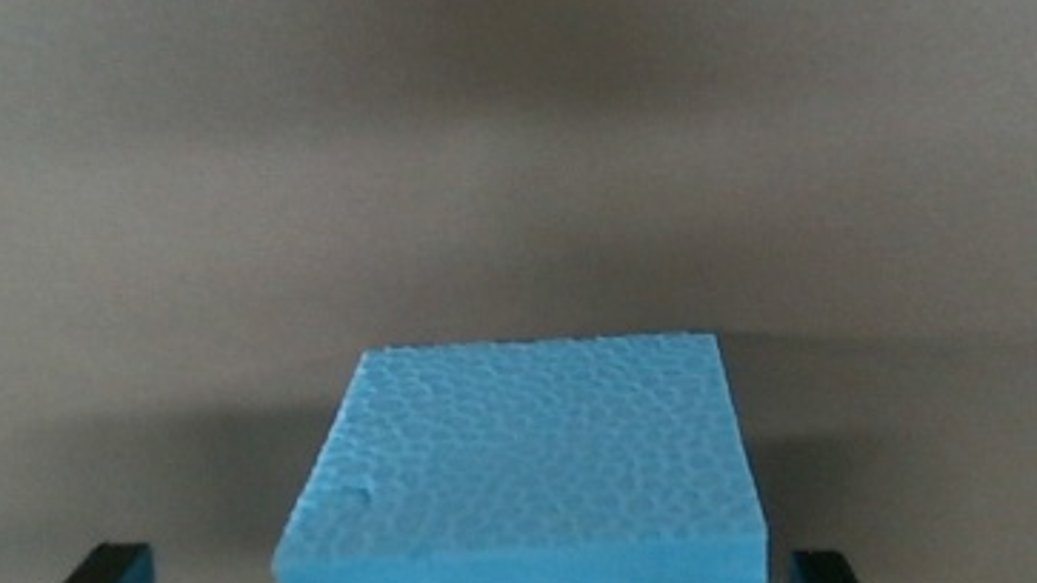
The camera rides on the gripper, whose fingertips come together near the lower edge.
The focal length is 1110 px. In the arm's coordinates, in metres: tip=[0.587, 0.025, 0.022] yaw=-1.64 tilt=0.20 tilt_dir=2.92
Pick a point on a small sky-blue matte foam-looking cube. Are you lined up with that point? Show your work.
Small sky-blue matte foam-looking cube: pixel (524, 555)
Spot straight below the gripper: (473, 573)
Error right in the picture ≈ 0.009 m
Error up in the picture ≈ 0.027 m
Picture right, in the arm's axes = (cos(yaw), sin(yaw)) = (cos(-1.64), sin(-1.64)) = (-0.069, -0.998)
Picture up, in the arm's axes = (-sin(yaw), cos(yaw)) = (0.998, -0.069)
Move = error right × picture right + error up × picture up = 0.009 × (-0.069, -0.998) + 0.027 × (0.998, -0.069) = (0.026, -0.011) m
New position = tip + move = (0.587, 0.025) + (0.026, -0.011) = (0.613, 0.014) m
Length of the move = √(0.026² + (-0.011)²) = 0.028 m
Lined up (within 0.02 m)? 0.028 ≥ 0.02, so no
